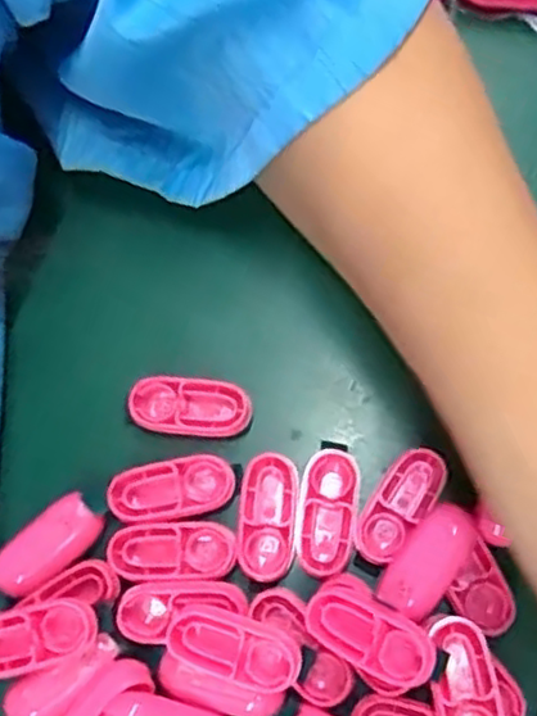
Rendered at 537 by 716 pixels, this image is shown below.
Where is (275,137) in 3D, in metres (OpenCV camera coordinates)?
(0.002, -0.054, 0.202)

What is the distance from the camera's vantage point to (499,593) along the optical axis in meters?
0.21

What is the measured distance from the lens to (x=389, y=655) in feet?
0.63

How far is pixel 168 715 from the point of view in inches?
7.87

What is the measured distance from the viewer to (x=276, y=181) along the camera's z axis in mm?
223

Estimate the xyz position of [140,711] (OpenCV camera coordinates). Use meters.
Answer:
(-0.031, 0.088, 0.198)

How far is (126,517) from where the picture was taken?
22.2 cm

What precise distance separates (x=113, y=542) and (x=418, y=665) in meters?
0.09

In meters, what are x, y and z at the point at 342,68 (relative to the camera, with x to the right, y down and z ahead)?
(0.017, -0.065, 0.185)

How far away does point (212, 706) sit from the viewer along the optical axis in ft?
0.68

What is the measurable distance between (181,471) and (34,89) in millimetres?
120

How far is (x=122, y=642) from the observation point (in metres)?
0.21

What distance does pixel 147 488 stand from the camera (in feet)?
0.75

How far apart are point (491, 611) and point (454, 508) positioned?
0.098 feet

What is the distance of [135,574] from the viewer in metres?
0.22
